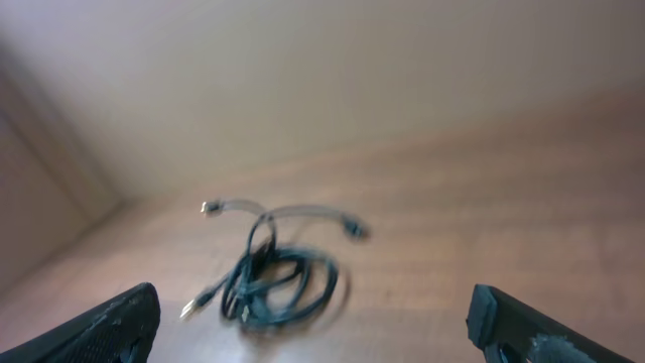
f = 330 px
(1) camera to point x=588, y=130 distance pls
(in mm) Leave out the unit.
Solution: 414
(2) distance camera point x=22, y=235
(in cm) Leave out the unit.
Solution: 80
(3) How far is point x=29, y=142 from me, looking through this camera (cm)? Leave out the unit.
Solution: 84
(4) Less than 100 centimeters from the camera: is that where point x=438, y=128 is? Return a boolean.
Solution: true
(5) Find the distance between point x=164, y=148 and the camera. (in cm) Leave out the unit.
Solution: 85
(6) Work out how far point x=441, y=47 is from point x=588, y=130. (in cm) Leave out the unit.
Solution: 23
